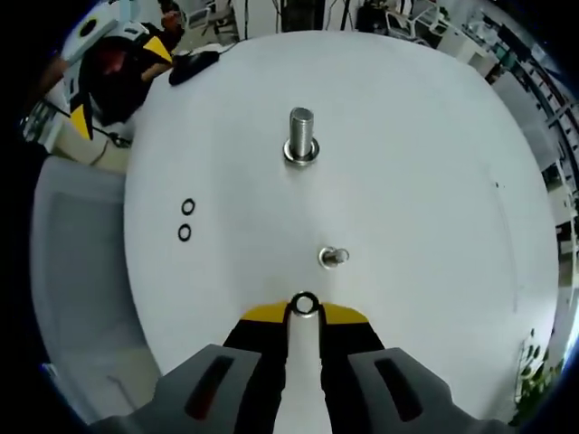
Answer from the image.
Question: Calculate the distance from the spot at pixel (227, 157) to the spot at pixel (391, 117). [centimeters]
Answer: 22.1

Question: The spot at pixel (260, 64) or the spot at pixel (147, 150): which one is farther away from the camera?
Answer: spot at pixel (260, 64)

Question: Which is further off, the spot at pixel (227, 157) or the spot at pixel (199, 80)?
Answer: spot at pixel (199, 80)

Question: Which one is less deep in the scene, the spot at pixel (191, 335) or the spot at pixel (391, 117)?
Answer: spot at pixel (191, 335)

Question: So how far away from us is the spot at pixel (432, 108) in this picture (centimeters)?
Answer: 22.5

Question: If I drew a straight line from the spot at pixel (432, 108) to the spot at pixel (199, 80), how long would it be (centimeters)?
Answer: 41.2

